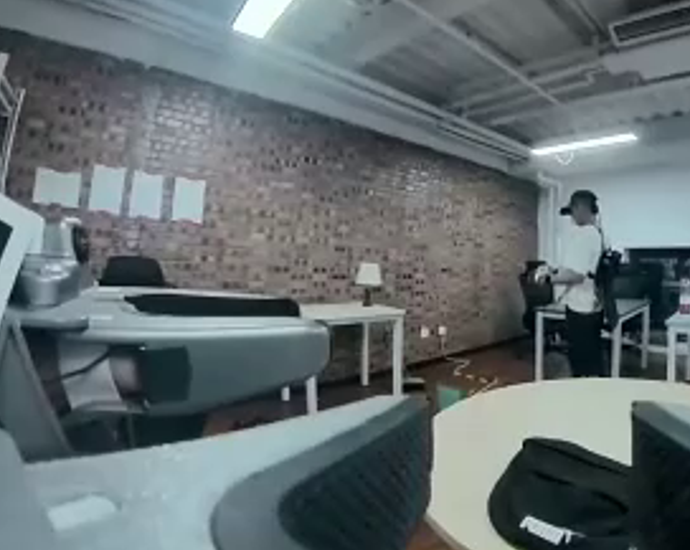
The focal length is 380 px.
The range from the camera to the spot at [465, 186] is 421.2 cm.
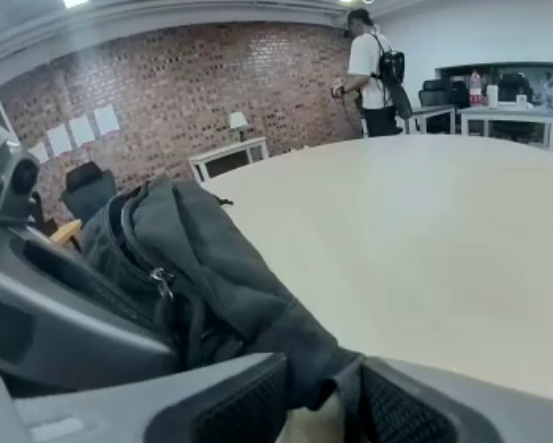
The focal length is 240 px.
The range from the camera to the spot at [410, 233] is 20.5 cm.
